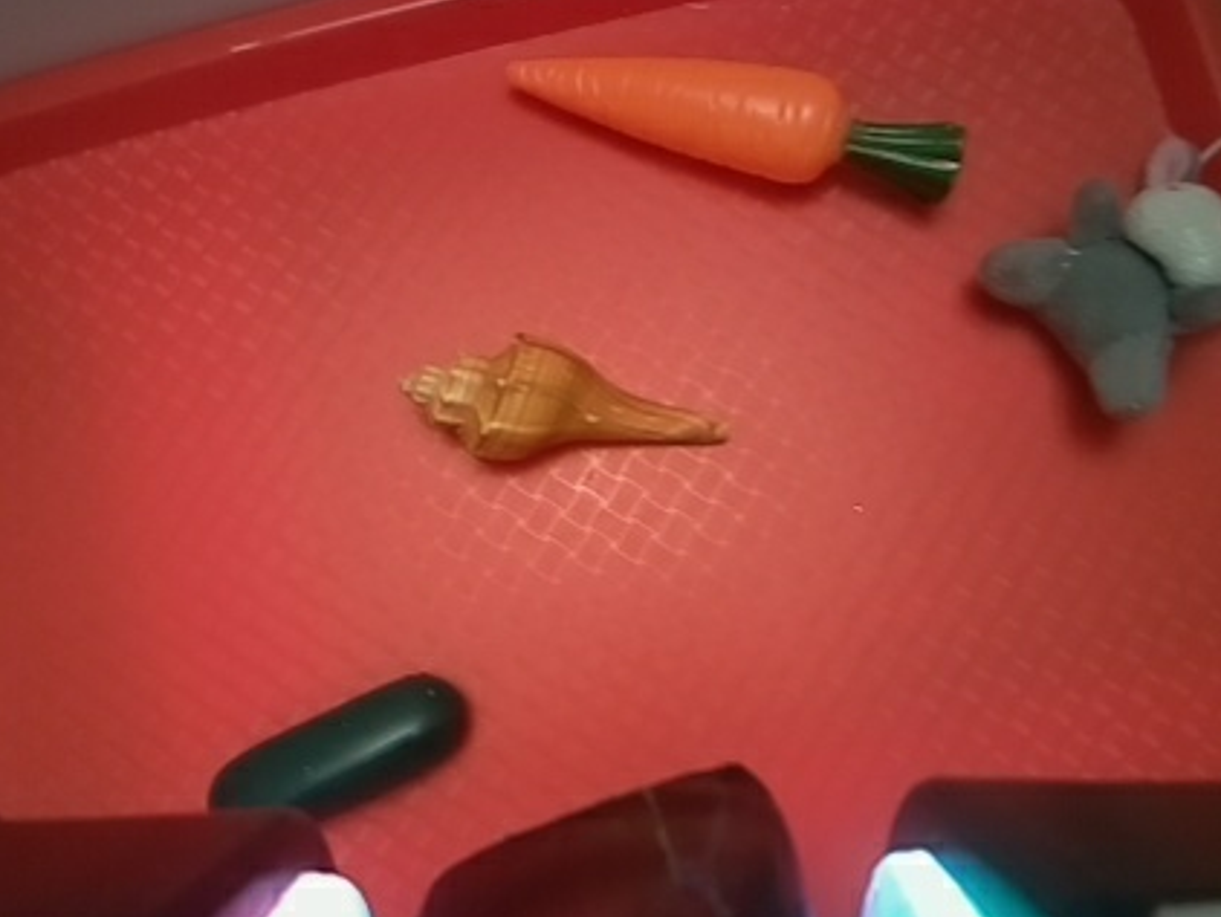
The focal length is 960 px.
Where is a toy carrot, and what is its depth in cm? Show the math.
Location: (765, 120)
Edges: (509, 79), (963, 154)
Size in the image = sqrt((963 - 509)^2 + (154 - 79)^2) = 460 px
Real size ≈ 12.6 cm
Distance = focal length * real size / size in the image = 960 * 12.6 / 460 = 26.3 cm
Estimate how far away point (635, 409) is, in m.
0.255
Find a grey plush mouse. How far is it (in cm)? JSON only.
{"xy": [1155, 270], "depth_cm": 23.8}
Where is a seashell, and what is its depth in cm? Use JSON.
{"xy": [533, 400], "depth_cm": 24.3}
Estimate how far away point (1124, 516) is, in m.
0.261
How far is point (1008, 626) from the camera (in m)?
0.259
